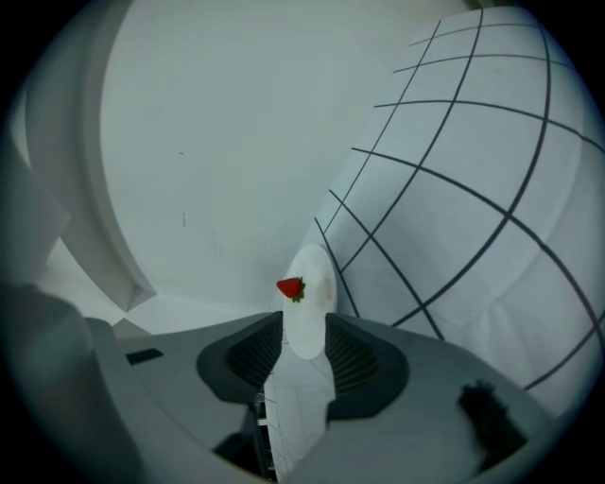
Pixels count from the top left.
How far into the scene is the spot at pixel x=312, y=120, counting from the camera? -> 25 centimeters
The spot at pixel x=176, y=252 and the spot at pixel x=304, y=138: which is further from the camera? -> The spot at pixel x=176, y=252
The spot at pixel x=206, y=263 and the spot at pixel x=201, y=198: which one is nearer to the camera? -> The spot at pixel x=201, y=198
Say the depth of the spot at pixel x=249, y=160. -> 27 centimeters
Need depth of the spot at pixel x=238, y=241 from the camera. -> 39 centimeters
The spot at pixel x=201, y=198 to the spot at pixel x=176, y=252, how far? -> 22 centimeters
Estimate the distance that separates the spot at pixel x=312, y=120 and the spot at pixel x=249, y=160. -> 16 centimeters
